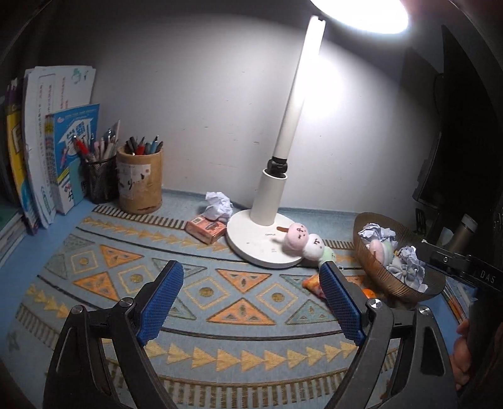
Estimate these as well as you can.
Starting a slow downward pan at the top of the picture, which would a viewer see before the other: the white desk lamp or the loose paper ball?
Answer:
The white desk lamp.
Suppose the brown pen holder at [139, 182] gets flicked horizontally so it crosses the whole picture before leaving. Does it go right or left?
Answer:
Right.
